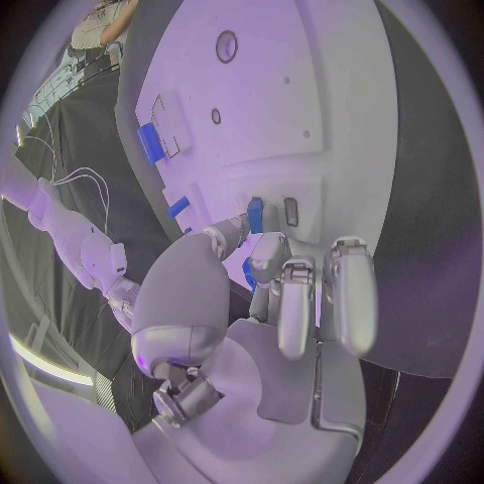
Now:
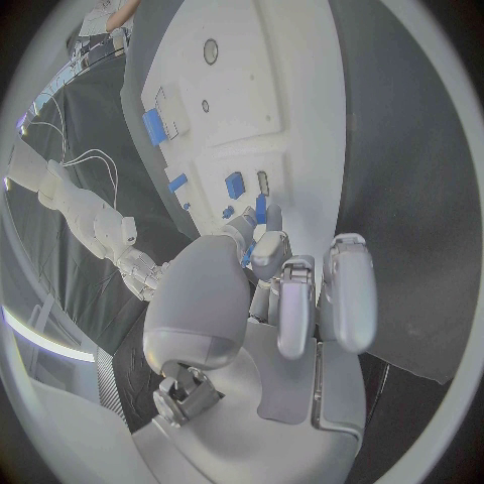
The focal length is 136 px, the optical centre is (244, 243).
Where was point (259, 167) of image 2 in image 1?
[287, 193]
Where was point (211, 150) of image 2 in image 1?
[220, 170]
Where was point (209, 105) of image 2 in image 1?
[221, 115]
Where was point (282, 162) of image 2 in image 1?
[320, 189]
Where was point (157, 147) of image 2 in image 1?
[154, 167]
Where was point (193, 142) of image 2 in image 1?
[197, 161]
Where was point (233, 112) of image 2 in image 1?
[256, 123]
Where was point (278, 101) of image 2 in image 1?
[321, 113]
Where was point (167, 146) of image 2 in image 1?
[166, 165]
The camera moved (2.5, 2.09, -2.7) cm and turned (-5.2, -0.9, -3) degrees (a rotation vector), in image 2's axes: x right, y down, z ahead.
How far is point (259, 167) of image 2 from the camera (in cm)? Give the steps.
In image 1: (287, 193)
Lens distortion: too large to triangulate
Depth ≈ 13.0 cm
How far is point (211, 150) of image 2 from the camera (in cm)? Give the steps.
In image 1: (220, 170)
Lens distortion: too large to triangulate
Depth ≈ 17.2 cm
